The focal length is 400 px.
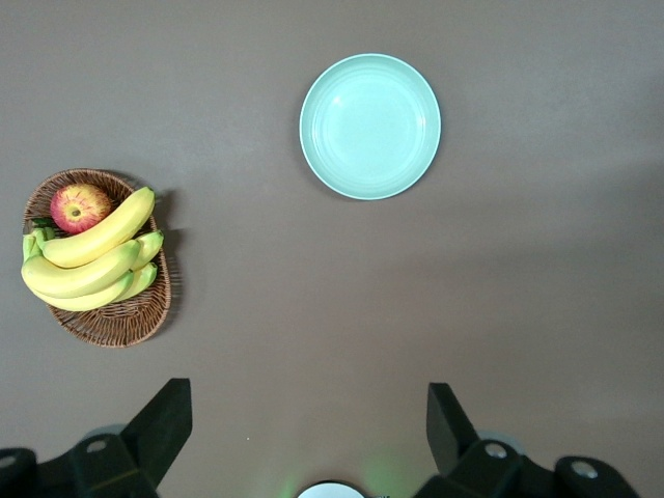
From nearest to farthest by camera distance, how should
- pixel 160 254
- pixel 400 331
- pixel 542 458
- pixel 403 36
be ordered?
pixel 403 36, pixel 160 254, pixel 400 331, pixel 542 458

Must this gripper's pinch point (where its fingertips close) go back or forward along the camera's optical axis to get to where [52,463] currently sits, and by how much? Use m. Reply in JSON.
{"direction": "back", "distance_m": 0.059}

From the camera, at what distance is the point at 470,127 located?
1.921 feet

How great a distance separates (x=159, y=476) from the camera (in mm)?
126

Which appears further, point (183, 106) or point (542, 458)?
point (542, 458)

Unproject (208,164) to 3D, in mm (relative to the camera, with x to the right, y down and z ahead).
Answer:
(-191, -134, 602)

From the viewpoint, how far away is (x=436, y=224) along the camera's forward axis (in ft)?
2.015

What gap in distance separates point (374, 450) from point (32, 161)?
0.720 metres

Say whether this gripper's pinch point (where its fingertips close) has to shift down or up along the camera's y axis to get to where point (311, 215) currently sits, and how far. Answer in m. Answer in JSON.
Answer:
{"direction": "up", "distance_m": 0.120}

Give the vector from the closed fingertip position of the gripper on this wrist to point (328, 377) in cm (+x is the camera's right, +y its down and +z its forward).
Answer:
(-0.1, 14.4, 50.5)

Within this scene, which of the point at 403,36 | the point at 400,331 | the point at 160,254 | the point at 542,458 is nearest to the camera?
the point at 403,36

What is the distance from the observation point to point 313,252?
626 mm

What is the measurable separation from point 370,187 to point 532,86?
272 mm

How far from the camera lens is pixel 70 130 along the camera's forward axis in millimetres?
594

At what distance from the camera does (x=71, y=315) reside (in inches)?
24.76

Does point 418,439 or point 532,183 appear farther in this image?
point 418,439

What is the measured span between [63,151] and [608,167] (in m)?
0.817

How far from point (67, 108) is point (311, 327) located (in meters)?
0.492

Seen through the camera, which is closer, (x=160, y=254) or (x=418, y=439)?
(x=160, y=254)

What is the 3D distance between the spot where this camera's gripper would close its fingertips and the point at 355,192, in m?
0.453

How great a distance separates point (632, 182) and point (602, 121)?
10.3 centimetres

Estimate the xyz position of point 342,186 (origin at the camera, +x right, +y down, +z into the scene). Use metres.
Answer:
(0.011, -0.098, 0.589)

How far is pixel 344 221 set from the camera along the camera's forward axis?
0.615 metres

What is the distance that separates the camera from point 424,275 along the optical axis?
2.068 ft

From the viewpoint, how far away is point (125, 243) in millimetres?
552

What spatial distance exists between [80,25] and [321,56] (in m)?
0.343

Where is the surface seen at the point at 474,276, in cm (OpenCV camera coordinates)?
(21.8, 3.6, 63.0)
